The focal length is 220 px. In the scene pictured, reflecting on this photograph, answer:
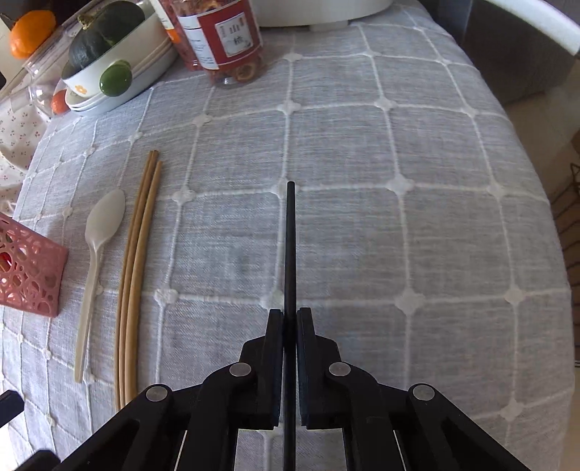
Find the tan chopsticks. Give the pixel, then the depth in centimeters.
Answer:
(135, 268), 15.5 centimeters

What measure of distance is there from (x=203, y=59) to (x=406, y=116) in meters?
0.166

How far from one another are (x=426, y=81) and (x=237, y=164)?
171mm

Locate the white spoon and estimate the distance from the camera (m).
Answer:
(97, 253), 0.169 m

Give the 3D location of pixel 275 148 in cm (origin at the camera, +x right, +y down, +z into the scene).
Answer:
(-1.1, -6.4, 17.1)

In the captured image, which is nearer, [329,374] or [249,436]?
[329,374]

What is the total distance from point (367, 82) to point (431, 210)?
0.118 m

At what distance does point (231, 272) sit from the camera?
0.489ft

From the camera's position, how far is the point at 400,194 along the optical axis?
14.7 centimetres

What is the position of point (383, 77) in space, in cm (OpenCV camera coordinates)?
(7.6, -13.6, 17.8)

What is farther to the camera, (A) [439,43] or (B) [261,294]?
(A) [439,43]

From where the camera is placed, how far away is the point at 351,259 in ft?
0.461

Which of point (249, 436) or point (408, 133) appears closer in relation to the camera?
point (249, 436)

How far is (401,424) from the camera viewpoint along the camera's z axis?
0.064m

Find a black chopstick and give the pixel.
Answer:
[290, 246]

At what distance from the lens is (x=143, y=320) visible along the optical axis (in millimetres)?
147

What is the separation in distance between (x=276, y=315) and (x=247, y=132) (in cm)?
13.3

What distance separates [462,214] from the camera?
0.136 meters

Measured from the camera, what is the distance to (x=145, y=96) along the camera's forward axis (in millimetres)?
217

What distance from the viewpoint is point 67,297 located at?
0.537 feet
